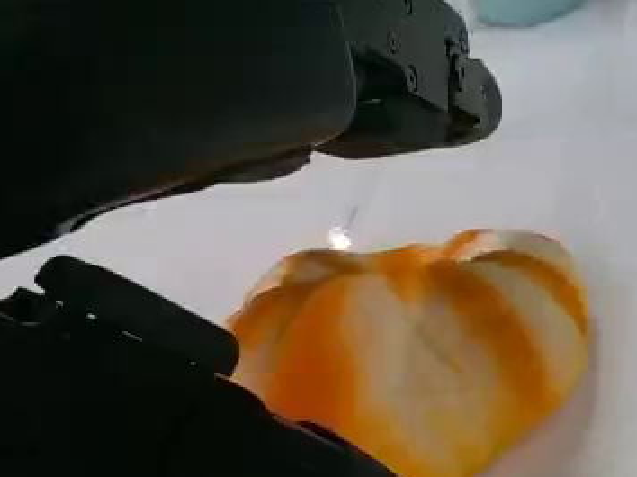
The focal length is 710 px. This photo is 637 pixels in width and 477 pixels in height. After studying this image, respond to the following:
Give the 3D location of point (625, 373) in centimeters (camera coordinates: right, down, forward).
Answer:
(8.5, 3.7, 18.9)

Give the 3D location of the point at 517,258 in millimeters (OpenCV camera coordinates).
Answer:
(52, 5, 183)

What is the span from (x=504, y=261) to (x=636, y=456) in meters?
0.059

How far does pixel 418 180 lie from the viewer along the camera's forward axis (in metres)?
0.301

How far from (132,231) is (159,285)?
2.24 inches

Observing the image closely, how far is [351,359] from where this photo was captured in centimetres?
15.7

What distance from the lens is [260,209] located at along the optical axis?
12.89 inches

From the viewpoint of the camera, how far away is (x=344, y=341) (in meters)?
0.159

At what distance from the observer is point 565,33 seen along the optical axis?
0.361 meters

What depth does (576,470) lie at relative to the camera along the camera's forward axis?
17.0cm

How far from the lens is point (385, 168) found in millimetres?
317

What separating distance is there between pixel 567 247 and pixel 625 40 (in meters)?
0.151

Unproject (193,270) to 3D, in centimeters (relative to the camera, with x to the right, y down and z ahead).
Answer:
(-5.3, 1.4, 30.7)

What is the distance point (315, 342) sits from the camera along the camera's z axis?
0.159 m

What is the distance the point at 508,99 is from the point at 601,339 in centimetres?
15.8

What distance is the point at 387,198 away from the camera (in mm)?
299

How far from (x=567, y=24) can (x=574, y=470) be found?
0.269 m
